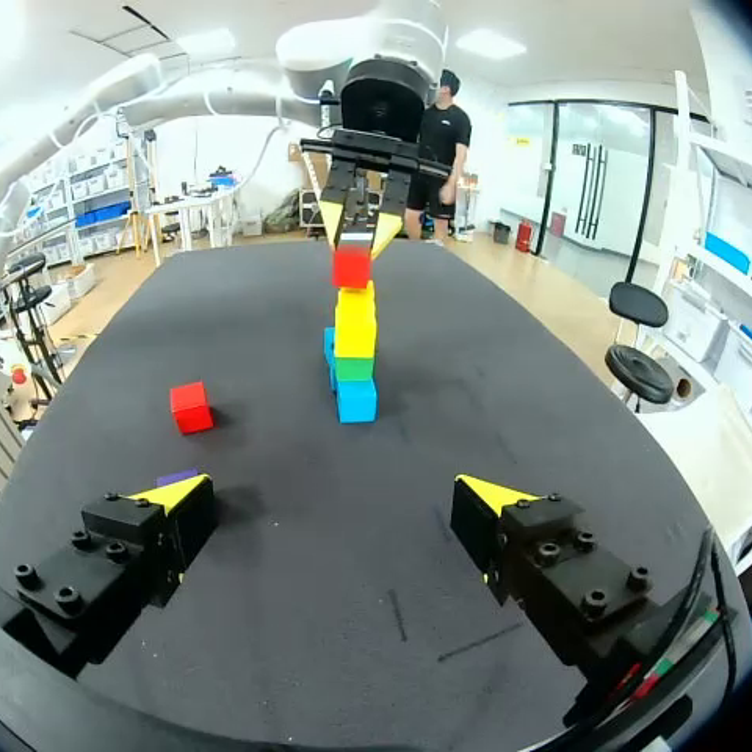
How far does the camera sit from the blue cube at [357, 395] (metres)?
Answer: 0.270 metres from the camera.
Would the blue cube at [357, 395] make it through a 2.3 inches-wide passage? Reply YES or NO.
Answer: YES
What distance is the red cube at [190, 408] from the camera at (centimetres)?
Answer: That's 24.6 centimetres.
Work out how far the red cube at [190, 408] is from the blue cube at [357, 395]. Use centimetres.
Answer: Approximately 13.8 centimetres.
